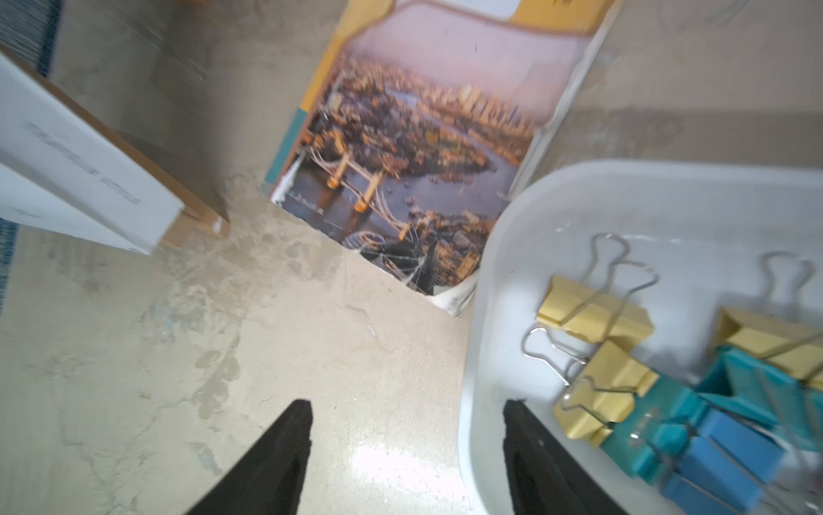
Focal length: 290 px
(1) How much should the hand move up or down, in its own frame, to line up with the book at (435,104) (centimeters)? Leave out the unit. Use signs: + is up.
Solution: 8.5
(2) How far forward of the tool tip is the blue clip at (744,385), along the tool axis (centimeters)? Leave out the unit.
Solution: 3.7
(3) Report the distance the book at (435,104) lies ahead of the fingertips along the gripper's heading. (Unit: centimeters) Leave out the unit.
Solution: 16.1
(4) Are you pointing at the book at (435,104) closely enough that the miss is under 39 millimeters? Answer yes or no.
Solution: no
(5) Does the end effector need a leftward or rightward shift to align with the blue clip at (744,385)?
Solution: right
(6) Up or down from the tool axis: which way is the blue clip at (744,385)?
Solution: down
